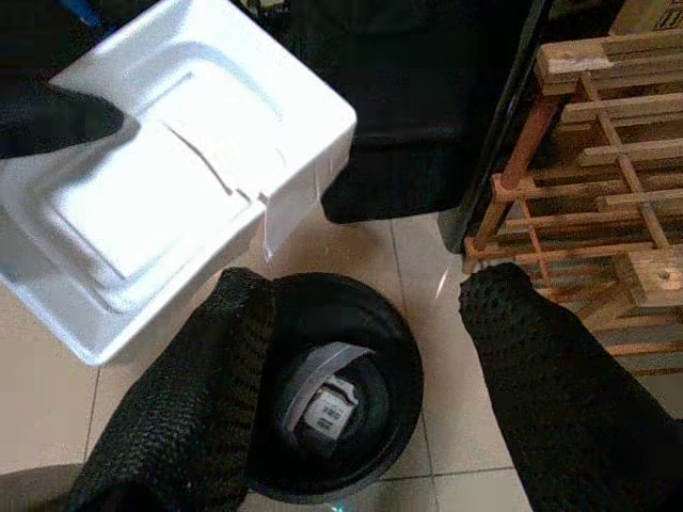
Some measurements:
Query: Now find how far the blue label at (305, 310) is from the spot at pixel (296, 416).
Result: I can't find the blue label in this picture.
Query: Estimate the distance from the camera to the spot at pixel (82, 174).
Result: About 20.4 centimeters from the camera.
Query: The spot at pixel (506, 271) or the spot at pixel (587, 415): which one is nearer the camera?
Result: Looks like the spot at pixel (587, 415).
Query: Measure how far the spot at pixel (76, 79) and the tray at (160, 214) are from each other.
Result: Straight line: 6.6 centimeters.
